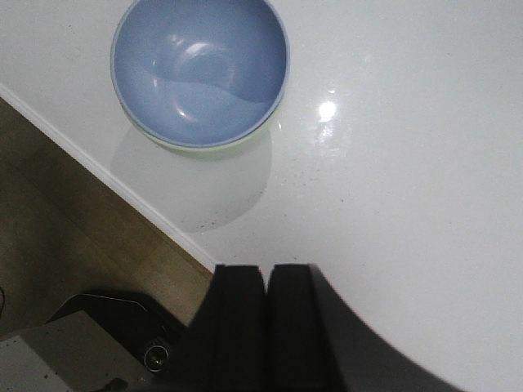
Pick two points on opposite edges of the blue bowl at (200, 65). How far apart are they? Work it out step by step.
True size ≈ 13.2 cm
Edge pixels: (111, 74), (287, 74)
Apparent size = 287 - 111 = 176 px
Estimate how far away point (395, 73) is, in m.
0.389
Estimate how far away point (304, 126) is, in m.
0.369
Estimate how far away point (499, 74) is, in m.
0.387
